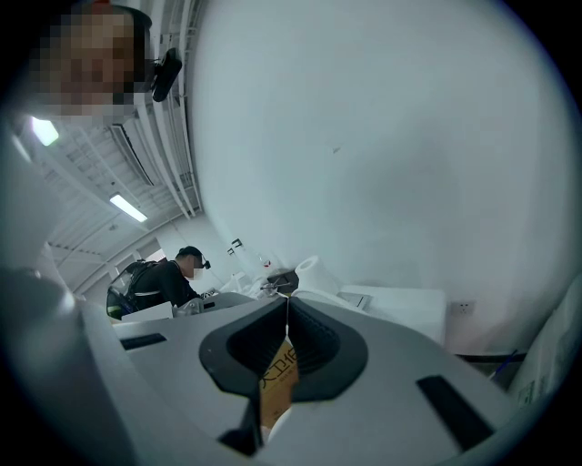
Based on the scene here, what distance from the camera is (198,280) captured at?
2979 mm

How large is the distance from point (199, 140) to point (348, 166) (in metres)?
1.602

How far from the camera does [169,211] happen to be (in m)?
2.827

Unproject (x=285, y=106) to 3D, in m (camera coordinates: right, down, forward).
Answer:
(-0.017, -0.410, 0.367)

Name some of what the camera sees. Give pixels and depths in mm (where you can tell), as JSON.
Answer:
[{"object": "printed cardboard box", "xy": [281, 375]}, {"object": "person", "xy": [158, 282]}, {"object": "white tank", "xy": [397, 306]}, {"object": "toilet roll", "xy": [312, 271], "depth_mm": 328}, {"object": "plain wall", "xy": [383, 146], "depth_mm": 255}]

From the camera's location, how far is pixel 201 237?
324.1 cm

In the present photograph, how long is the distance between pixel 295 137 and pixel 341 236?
386mm

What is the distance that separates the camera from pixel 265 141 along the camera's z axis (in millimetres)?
526

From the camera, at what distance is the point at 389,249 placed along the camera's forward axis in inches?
14.46

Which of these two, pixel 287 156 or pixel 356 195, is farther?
pixel 287 156

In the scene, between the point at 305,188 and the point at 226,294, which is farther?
the point at 305,188

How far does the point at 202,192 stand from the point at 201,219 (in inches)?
52.06

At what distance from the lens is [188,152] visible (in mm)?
1451

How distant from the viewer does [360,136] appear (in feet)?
0.918

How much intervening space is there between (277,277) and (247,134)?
74.9 cm

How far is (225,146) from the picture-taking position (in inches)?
32.01

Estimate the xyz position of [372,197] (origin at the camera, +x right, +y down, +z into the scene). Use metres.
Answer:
(0.222, -0.088, 0.339)

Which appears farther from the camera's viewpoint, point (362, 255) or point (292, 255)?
point (292, 255)
